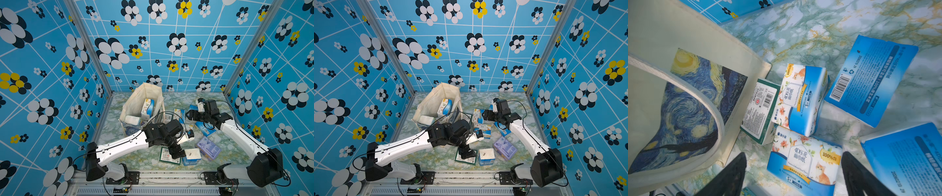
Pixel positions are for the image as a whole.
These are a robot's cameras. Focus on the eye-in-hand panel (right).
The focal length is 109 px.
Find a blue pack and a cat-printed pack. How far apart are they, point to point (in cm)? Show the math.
Blue pack: pixel (869, 79), depth ≈ 18.0 cm
Cat-printed pack: pixel (804, 161), depth ≈ 19.7 cm
Offset across the image ≈ 17.0 cm
Depth offset = 19.7 - 18.0 = 1.7 cm
Distance = √(offset across the image² + depth offset²) = √(17.0² + 1.7²) = 17.1 cm
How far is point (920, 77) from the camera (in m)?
0.206
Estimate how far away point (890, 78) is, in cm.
16.9
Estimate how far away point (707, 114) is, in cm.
25.1
